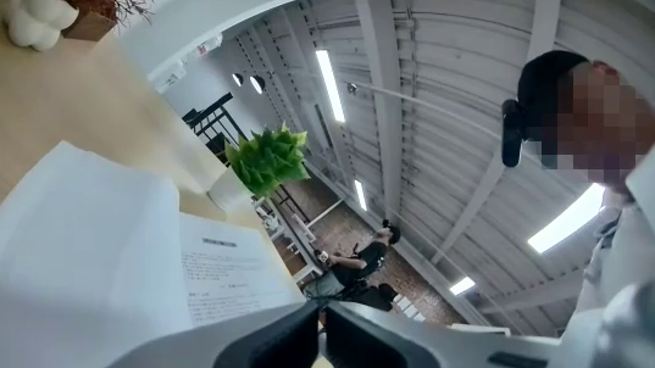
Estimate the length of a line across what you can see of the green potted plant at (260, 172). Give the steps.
Actual size ~ 15.5 cm
Edges: (248, 140), (269, 194)
Size in the image = sqrt((269 - 248)**2 + (194 - 140)**2) = 58 px
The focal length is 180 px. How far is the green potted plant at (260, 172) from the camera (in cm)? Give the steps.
Distance from the camera = focal length * actual size / size in the image = 180 * 15.5 / 58 = 48.1 cm
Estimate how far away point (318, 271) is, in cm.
163.6
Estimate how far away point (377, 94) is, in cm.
212.9
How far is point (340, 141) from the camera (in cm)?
430.2
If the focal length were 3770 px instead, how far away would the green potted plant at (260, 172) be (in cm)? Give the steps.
Distance from the camera = focal length * actual size / size in the image = 3770 * 15.5 / 58 = 1007.5 cm
